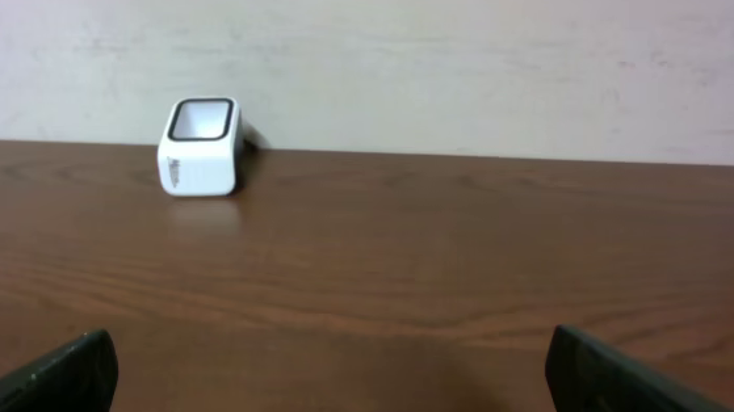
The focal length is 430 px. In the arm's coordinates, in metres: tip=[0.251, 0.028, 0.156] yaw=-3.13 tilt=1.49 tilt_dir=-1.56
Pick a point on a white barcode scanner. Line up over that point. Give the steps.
White barcode scanner: pixel (201, 146)
Where the gripper would land: below the image
Offset right in the image ≈ -0.148 m
Offset up in the image ≈ 0.387 m
Image right, in the arm's axes = (cos(yaw), sin(yaw)) = (cos(-3.13), sin(-3.13)) = (-1.000, -0.012)
Image up, in the arm's axes = (-sin(yaw), cos(yaw)) = (0.012, -1.000)
Move = offset right × image right + offset up × image up = -0.148 × (-1.000, -0.012) + 0.387 × (0.012, -1.000) = (0.153, -0.385) m
New position = tip + move = (0.251, 0.028) + (0.153, -0.385) = (0.404, -0.357) m
Length of the move = √(0.153² + (-0.385)²) = 0.414 m
Already lined up (within 0.02 m)? 0.414 ≥ 0.02, so no
